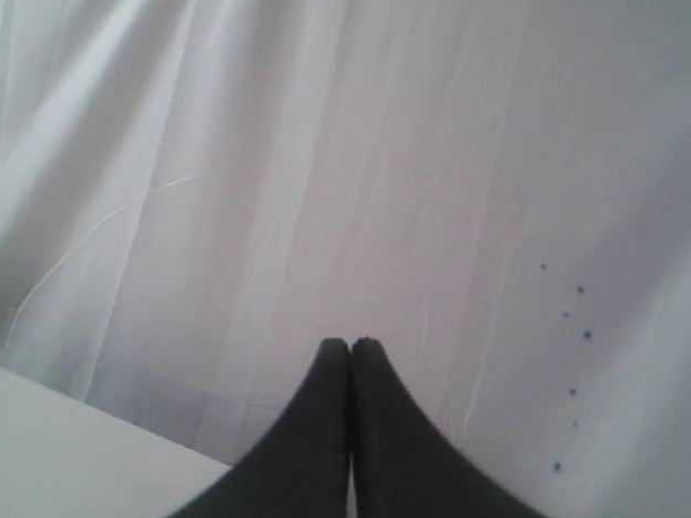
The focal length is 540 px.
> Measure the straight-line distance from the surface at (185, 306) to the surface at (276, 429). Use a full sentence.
The distance separating the surface at (185, 306) and the surface at (276, 429) is roughly 78.0 cm.
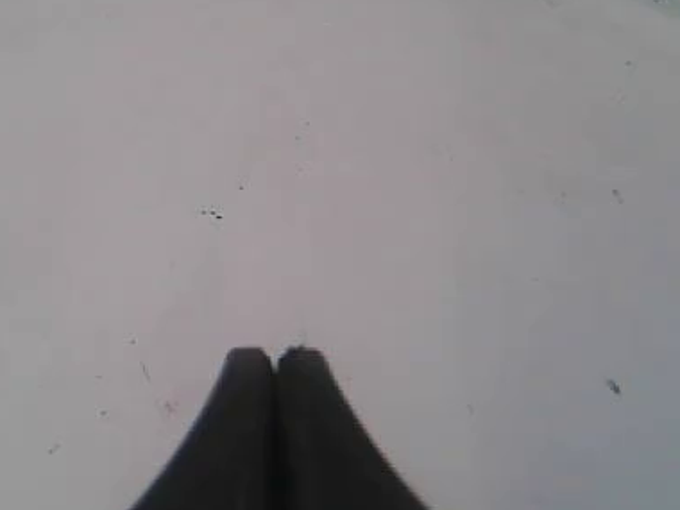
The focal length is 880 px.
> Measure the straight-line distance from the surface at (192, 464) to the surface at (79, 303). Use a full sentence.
The distance separating the surface at (192, 464) and the surface at (79, 303) is roughly 22.8 cm.
